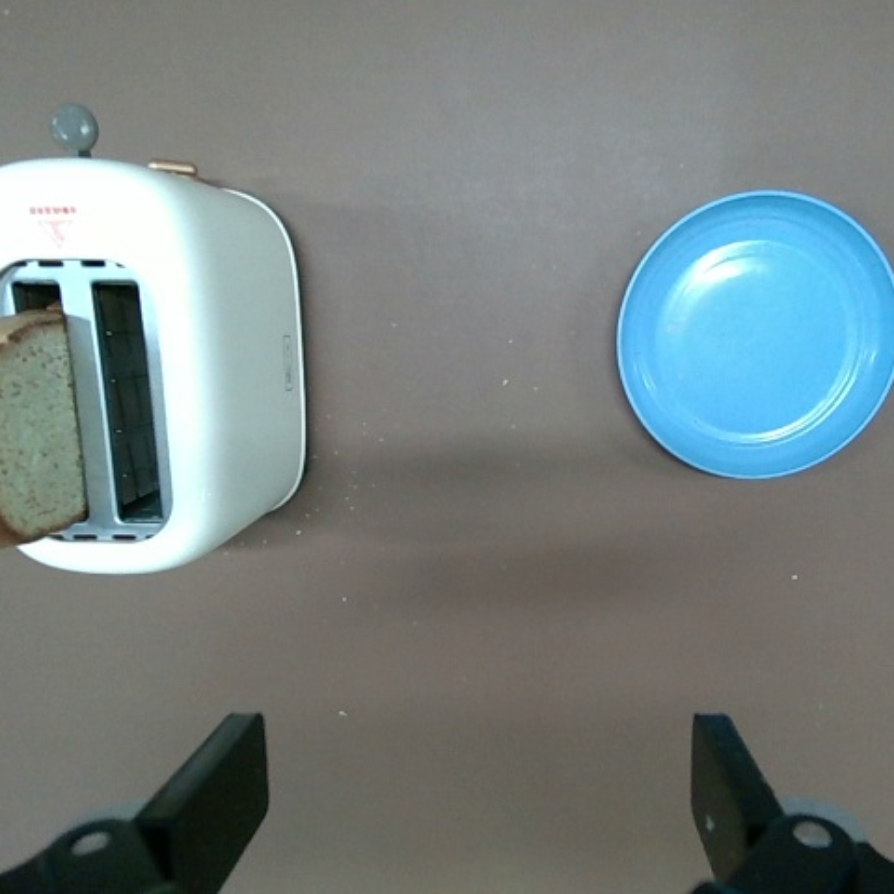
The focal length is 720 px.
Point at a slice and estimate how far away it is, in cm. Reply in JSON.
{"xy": [2, 419], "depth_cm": 32.8}
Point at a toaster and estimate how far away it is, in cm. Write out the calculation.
Pixel: (168, 269)
Edge pixels: (113, 161), (158, 568)
Size in pixels = √((158 - 113)² + (568 - 161)²) = 409 px
Real size ≈ 21.4 cm
Depth = focal length × real size / size in pixels = 720 × 21.4 / 409 = 37.7 cm
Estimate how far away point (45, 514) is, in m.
0.36
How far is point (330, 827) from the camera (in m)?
0.61
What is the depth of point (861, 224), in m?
0.51
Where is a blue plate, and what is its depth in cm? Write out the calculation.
Pixel: (758, 330)
Edge pixels: (760, 192), (760, 477)
Size in pixels = 477 - 192 = 285 px
Real size ≈ 19.9 cm
Depth = focal length × real size / size in pixels = 720 × 19.9 / 285 = 50.3 cm
